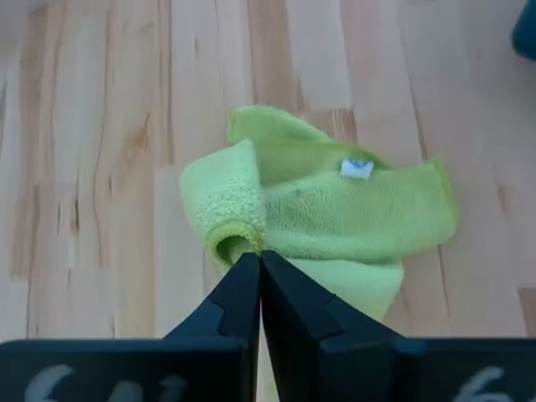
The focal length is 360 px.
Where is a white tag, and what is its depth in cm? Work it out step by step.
Position in the image: (357, 169)
Edges: (341, 167), (371, 170)
Size in the image = √((371 - 341)² + (170 - 167)²) = 30 px
True size ≈ 2.1 cm
Depth = focal length · true size / size in the image = 360 · 2.1 / 30 = 25.2 cm
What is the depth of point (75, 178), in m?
0.35
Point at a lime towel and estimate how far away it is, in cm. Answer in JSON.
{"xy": [374, 212], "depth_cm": 23.9}
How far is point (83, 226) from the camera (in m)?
0.34
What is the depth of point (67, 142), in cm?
36.0
